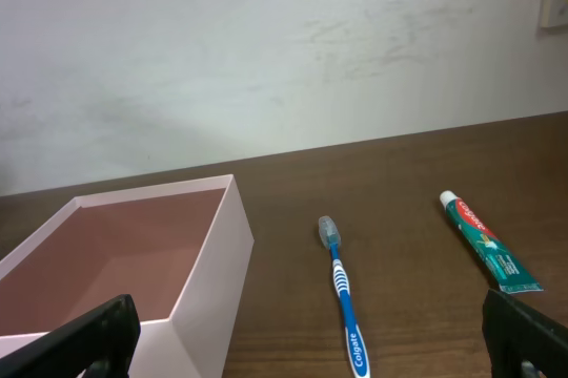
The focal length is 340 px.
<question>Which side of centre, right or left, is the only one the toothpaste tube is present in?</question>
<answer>right</answer>
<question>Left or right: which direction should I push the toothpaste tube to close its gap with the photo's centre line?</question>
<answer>left</answer>
